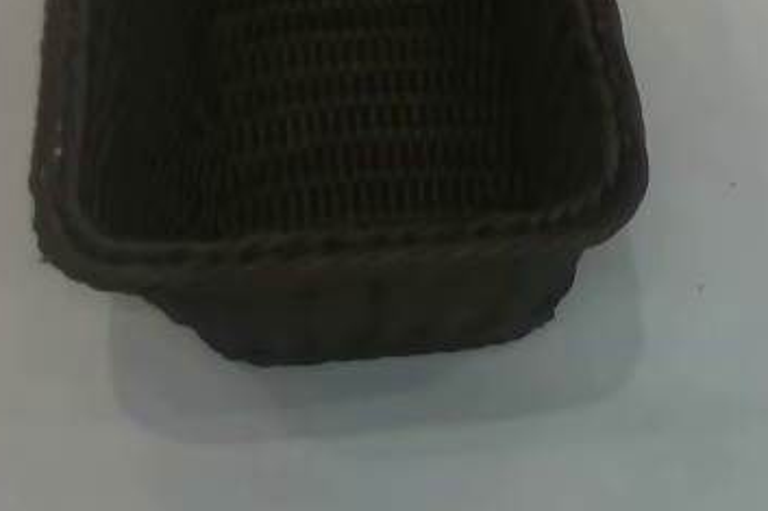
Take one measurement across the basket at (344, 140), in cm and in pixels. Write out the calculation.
Physical span ≈ 19.1 cm
Opposite edges: (35, 143), (642, 143)
Span in pixels = 642 - 35 = 607 px
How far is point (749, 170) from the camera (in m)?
0.571
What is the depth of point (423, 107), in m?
0.556
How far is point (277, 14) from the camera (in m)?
0.577
